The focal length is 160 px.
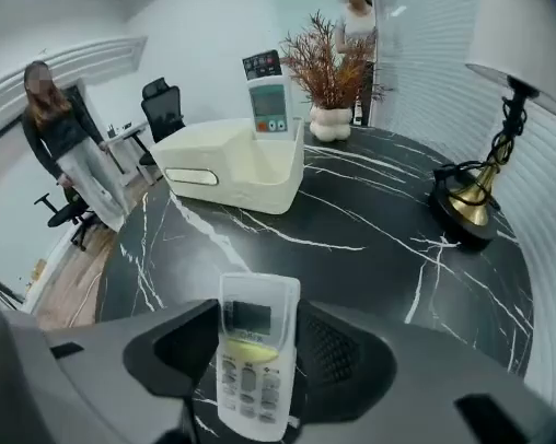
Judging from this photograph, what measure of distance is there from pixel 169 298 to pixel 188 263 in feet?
0.169

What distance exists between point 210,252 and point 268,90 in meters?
0.224

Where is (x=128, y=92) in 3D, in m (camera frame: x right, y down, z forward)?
(-2.369, -2.164, 1.627)

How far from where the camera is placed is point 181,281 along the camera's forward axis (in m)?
0.179

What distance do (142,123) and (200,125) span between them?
2.251m

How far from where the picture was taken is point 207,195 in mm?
263

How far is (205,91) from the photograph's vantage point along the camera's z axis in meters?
1.918

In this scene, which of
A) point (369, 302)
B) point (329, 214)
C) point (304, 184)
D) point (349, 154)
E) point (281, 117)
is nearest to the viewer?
point (369, 302)

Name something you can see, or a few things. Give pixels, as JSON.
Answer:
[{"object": "white remote", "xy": [255, 370]}]

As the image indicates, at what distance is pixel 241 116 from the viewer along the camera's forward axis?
2176mm

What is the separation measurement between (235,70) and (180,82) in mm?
962

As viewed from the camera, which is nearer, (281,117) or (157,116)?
(281,117)

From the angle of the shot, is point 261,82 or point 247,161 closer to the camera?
point 261,82

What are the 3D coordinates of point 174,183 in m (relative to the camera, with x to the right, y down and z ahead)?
(-0.194, -0.074, 0.272)

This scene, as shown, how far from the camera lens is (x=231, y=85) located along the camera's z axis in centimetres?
183.8

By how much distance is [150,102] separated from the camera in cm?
128.7

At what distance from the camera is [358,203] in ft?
0.799

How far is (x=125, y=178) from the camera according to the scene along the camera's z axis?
6.772ft
